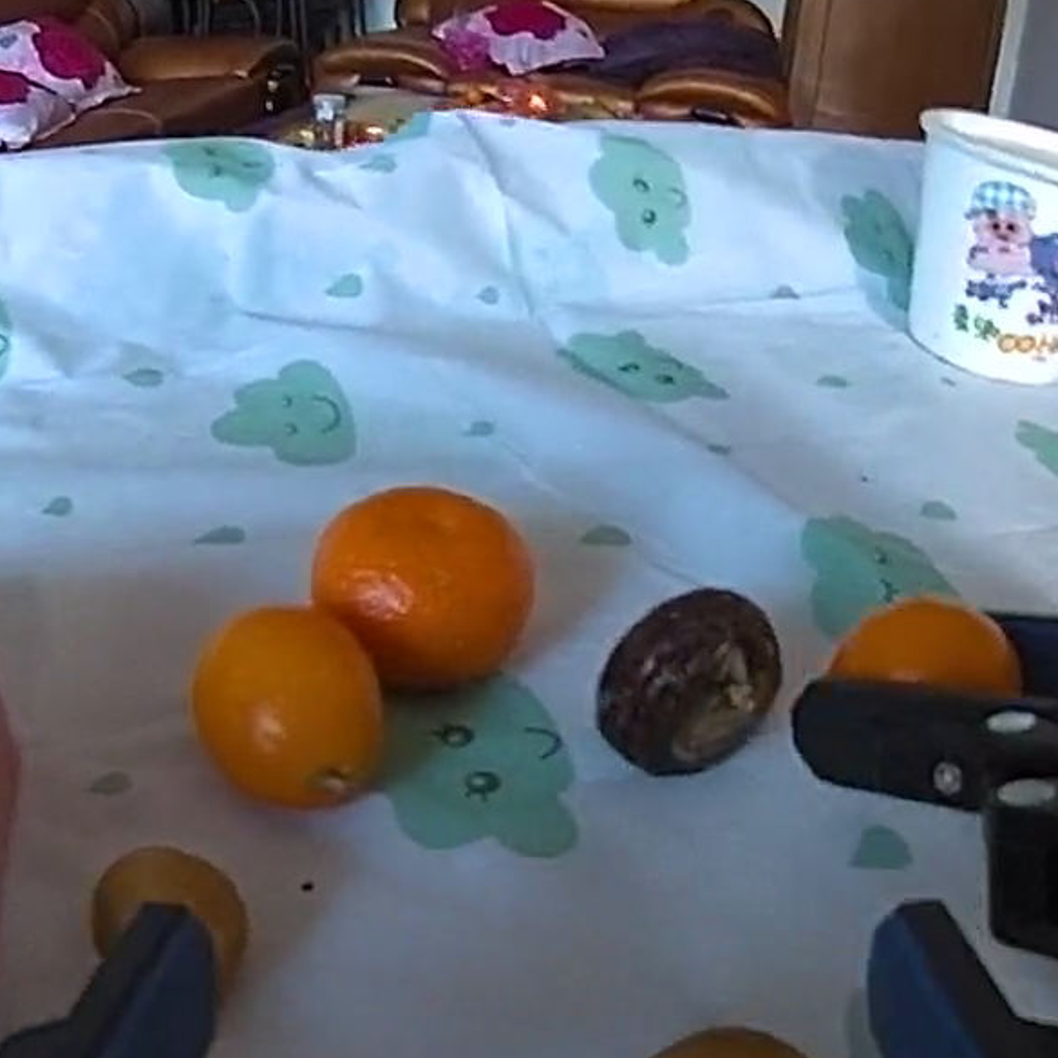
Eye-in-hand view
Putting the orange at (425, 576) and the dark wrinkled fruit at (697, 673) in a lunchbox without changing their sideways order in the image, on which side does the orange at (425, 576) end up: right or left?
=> Left.
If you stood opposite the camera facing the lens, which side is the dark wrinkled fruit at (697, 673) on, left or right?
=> Left.
